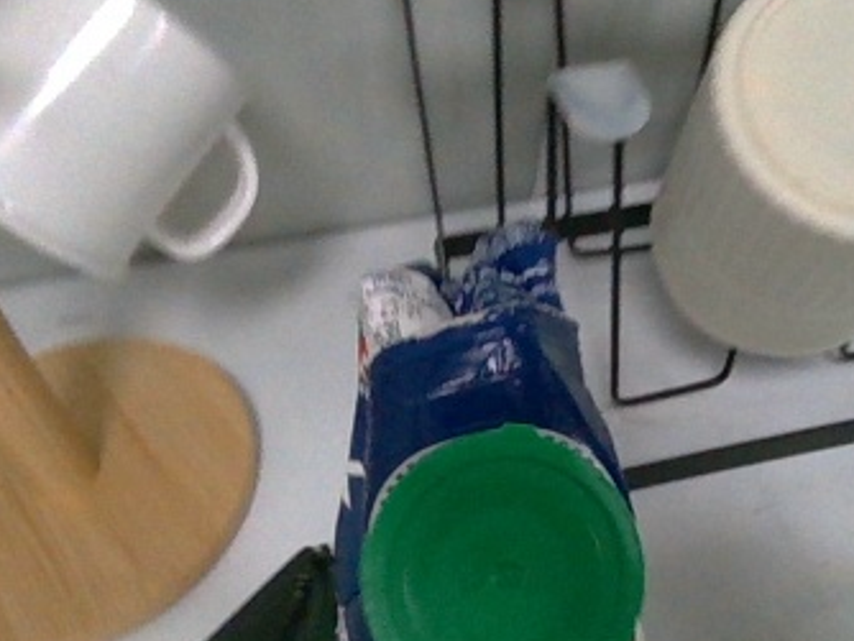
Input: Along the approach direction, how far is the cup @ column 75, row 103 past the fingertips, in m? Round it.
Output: 0.17 meters more.
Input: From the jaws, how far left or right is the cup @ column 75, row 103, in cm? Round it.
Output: It comes to 12 centimeters left.
